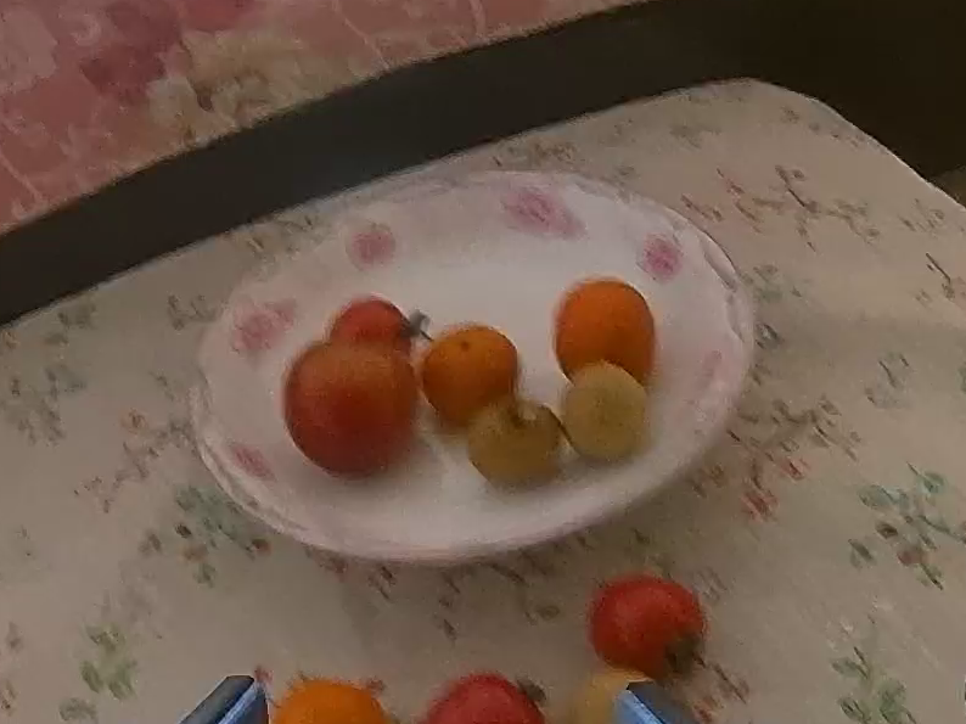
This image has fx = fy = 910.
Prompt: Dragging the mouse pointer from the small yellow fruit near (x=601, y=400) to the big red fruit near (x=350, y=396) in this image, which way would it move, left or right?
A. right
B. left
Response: B.

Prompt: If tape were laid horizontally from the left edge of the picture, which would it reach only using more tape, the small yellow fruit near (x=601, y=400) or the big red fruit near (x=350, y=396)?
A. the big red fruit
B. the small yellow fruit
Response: B.

